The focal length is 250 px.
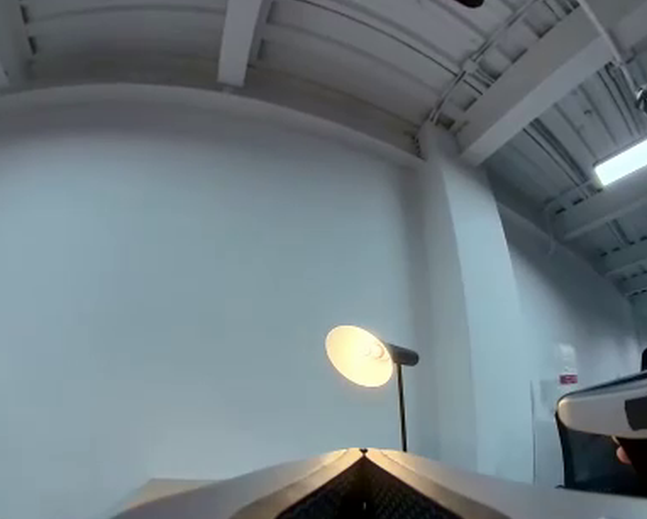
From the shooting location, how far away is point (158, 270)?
1.000m

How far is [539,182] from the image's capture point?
6.948 ft

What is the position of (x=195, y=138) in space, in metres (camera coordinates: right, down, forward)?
(-0.682, -0.664, 1.324)

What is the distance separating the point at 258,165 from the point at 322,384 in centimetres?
113.8

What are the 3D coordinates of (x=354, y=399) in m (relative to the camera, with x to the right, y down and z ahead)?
(0.128, 0.615, 1.007)

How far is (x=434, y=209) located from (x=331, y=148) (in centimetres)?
73.6

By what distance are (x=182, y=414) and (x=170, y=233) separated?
74.6cm

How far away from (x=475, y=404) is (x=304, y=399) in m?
0.780

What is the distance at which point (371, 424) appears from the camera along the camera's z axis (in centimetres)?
97.4

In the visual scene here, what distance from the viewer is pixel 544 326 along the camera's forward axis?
1698 mm

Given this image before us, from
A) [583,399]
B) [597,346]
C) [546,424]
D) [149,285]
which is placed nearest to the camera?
[583,399]

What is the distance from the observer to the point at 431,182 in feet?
5.309

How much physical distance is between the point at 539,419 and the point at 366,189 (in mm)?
1921

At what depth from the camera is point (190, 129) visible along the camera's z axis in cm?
133.7

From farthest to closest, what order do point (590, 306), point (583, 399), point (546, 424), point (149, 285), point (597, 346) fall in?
point (590, 306) → point (597, 346) → point (546, 424) → point (149, 285) → point (583, 399)

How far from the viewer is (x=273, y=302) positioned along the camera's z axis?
42.93 inches

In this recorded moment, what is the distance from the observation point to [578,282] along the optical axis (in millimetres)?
2286

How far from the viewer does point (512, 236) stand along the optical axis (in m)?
1.995

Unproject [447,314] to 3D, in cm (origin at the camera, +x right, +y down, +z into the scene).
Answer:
(65.3, 27.2, 121.7)

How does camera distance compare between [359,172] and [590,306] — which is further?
[590,306]

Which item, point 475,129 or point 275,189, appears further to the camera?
point 475,129

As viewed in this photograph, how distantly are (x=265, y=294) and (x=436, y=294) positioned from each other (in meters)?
0.921

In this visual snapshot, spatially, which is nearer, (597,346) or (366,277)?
(366,277)
